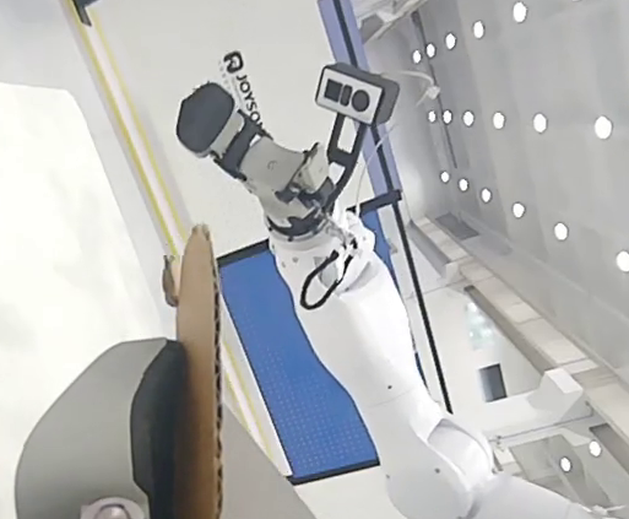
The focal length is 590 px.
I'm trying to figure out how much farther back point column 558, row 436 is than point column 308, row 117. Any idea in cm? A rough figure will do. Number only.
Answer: 324
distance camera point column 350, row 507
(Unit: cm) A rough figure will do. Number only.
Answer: 360
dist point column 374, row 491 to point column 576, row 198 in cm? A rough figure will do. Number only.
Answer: 432
